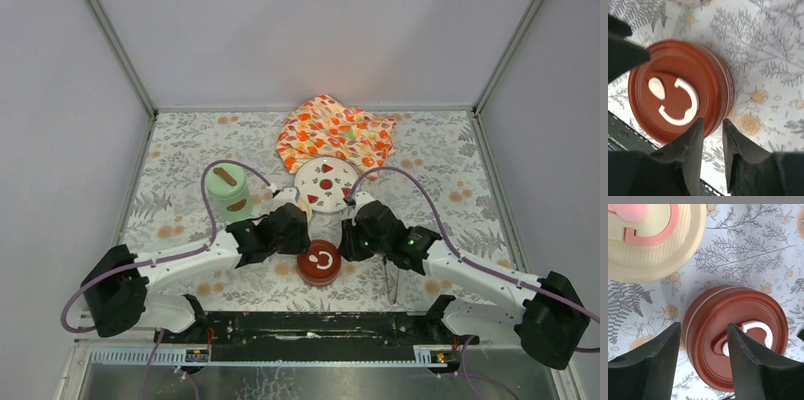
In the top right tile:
The side of the gripper that the red lid at (680, 102) is on is the left.
In the pointing direction, the distance still to close between the jaws and the red lid at (680, 102) is 2.9 cm.
